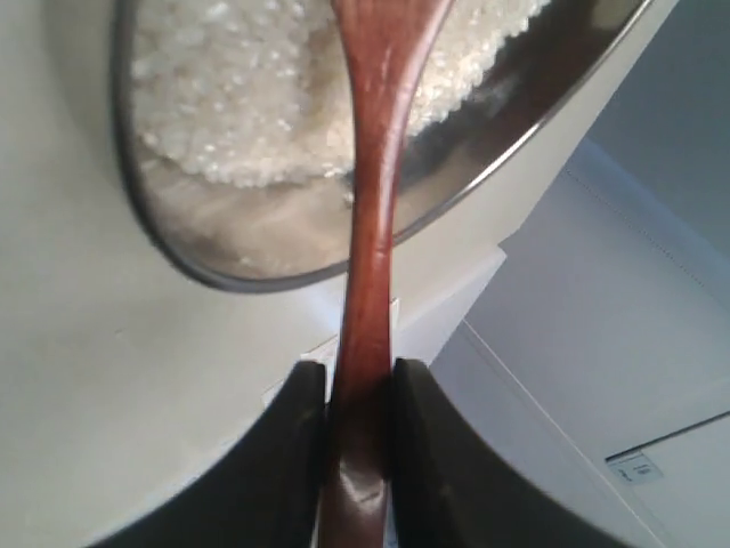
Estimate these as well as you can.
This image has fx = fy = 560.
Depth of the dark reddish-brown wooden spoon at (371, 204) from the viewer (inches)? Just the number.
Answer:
4.0
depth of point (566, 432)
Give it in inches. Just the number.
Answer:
57.5
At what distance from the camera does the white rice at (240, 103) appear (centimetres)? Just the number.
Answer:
10.8
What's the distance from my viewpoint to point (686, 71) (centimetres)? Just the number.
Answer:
68.1
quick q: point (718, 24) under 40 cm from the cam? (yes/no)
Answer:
no
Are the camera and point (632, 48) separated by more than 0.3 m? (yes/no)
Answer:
yes
